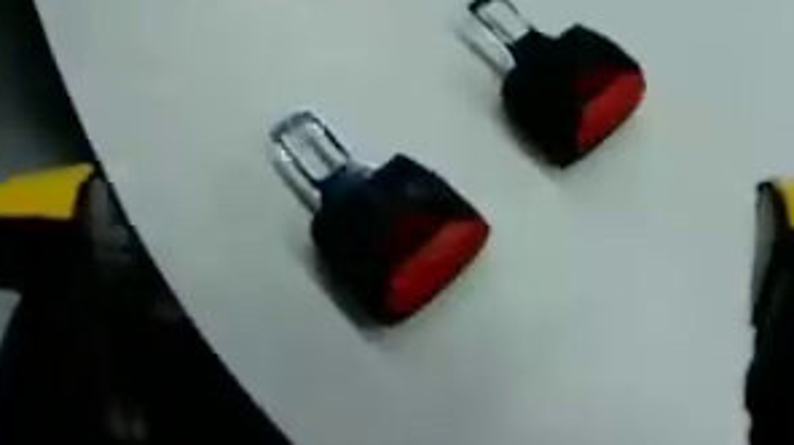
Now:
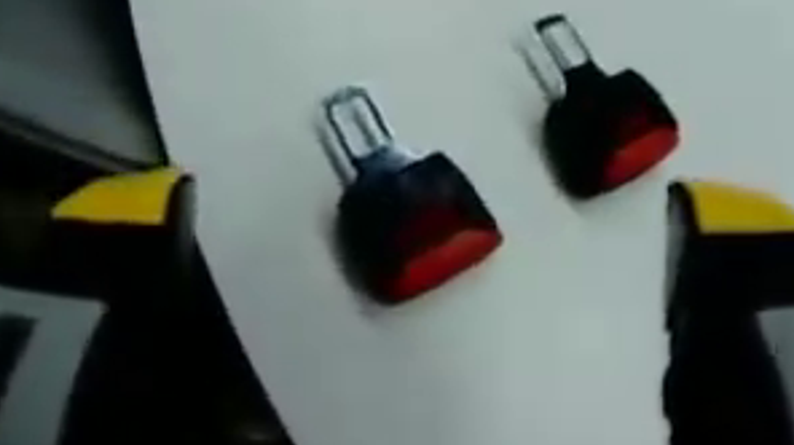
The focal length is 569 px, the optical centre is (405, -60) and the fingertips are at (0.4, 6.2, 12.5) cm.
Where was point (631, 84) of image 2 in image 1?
[581, 39]
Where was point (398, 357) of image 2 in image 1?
[414, 374]
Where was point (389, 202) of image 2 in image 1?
[362, 218]
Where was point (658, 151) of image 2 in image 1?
[628, 100]
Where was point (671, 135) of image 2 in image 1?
[637, 80]
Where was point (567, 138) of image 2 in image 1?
[529, 109]
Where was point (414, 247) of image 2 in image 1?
[401, 259]
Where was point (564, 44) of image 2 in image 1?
[503, 18]
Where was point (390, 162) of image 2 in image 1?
[352, 177]
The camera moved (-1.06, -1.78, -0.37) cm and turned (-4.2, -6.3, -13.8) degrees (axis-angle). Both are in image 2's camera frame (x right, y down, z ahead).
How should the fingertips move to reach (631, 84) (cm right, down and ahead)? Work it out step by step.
In image 1: (581, 39)
Lens distortion: too large to triangulate
Depth: about 23.3 cm
Right of the camera: about 10.0 cm
Down from the camera: about 6.4 cm
From the fingertips = (right, down, depth) - fingertips = (10.0, 6.4, 23.3) - (0.4, 6.2, 12.5) = (9.6, 0.2, 10.8) cm
Would the fingertips close on that exact spot? no
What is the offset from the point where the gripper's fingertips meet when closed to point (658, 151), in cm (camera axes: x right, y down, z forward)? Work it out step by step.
In image 1: (628, 100)
Lens distortion: too large to triangulate
Depth: about 21.8 cm
Right of the camera: about 11.0 cm
Down from the camera: about 9.2 cm
From the fingertips = (right, down, depth) - fingertips = (11.0, 9.2, 21.8) - (0.4, 6.2, 12.5) = (10.6, 3.0, 9.3) cm
Would the fingertips close on that exact spot? no
